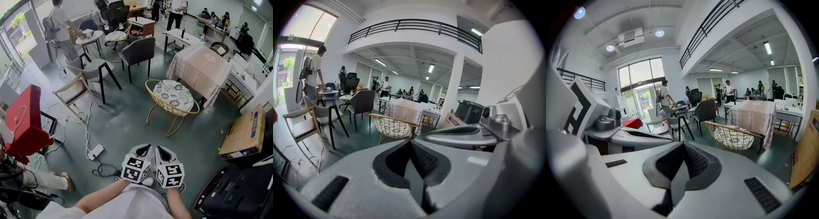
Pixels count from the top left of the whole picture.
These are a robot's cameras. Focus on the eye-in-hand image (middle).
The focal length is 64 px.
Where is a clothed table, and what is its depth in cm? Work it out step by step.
Pixel: (406, 110)
Edge pixels: (388, 103), (421, 120)
Size in pixels = √((421 - 388)² + (120 - 103)²) = 37 px
Physical size ≈ 65.5 cm
Distance from the camera = focal length · physical size / size in pixels = 64 · 65.5 / 37 = 113.3 cm
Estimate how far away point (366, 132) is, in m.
1.111
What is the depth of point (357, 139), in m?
0.868
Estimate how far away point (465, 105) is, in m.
1.058
